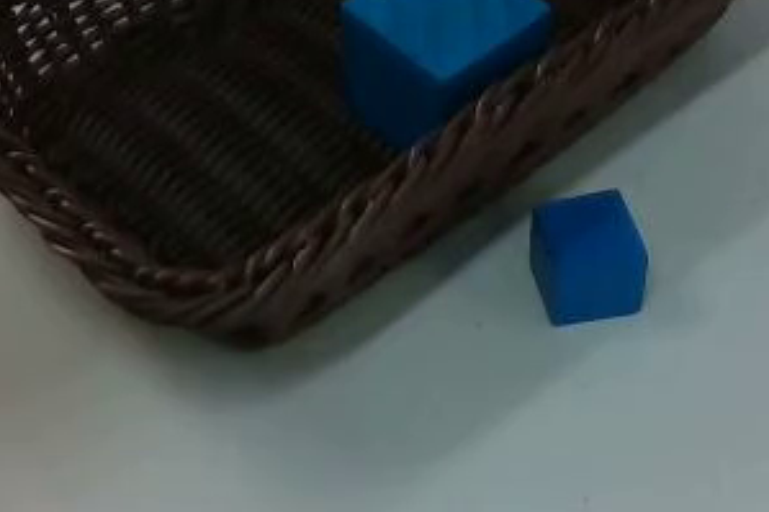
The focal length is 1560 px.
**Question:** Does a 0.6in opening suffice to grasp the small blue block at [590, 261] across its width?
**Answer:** No.

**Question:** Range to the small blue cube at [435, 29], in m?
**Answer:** About 0.50m.

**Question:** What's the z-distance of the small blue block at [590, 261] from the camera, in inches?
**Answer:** About 19in.

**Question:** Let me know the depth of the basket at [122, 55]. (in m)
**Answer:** About 0.58m.

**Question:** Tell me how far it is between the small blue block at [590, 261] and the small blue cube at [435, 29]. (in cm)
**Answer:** About 9cm.

